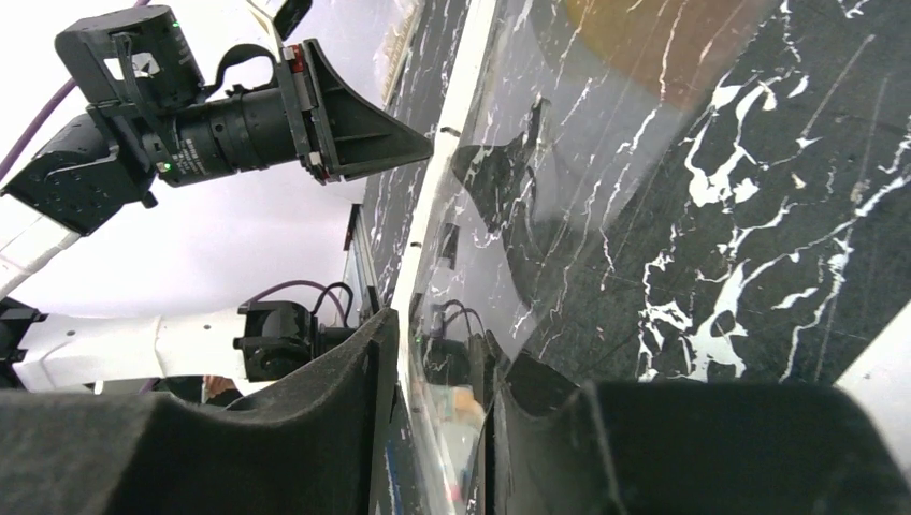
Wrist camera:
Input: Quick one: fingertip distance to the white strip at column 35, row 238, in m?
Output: 0.372
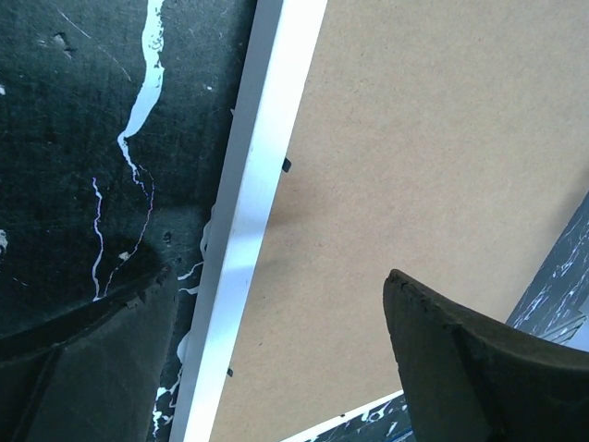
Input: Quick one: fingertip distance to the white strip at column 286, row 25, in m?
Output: 0.083
